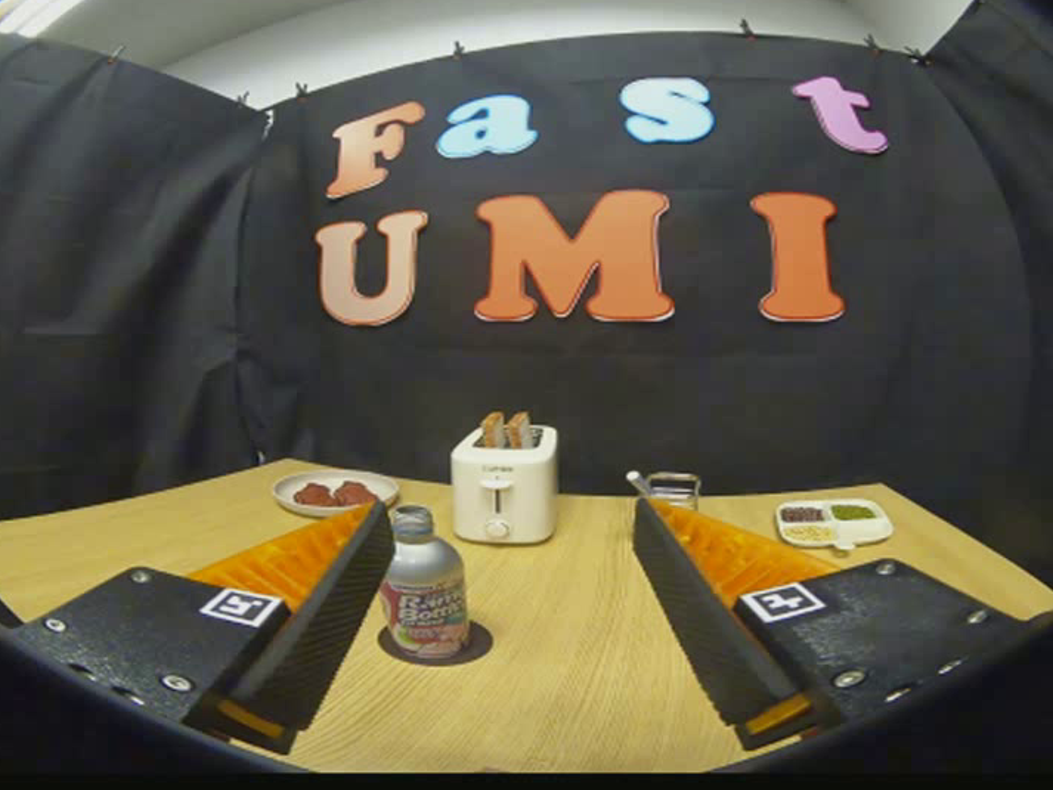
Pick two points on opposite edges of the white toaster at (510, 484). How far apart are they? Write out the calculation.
Physical size ≈ 13.8 cm
Edge pixels: (452, 484), (556, 484)
Size in the image = 556 - 452 = 104 px
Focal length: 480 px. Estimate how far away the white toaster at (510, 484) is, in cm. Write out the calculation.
Depth = focal length * physical size / size in the image = 480 * 13.8 / 104 = 63.7 cm
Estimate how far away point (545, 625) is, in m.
0.41
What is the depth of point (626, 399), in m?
0.87
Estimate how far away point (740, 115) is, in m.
0.79
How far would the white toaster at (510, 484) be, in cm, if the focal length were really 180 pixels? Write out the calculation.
Depth = focal length * physical size / size in the image = 180 * 13.8 / 104 = 23.9 cm
